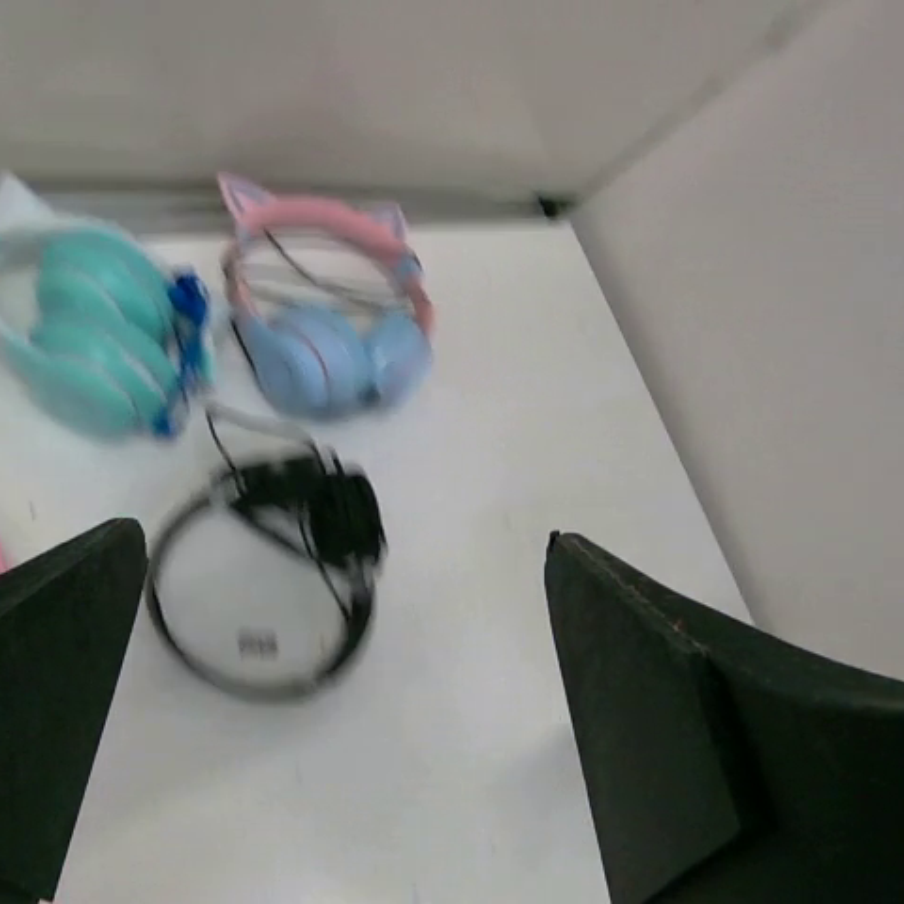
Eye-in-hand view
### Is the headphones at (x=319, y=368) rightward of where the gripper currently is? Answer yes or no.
No

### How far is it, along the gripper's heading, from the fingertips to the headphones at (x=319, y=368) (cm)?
Around 29.4 cm

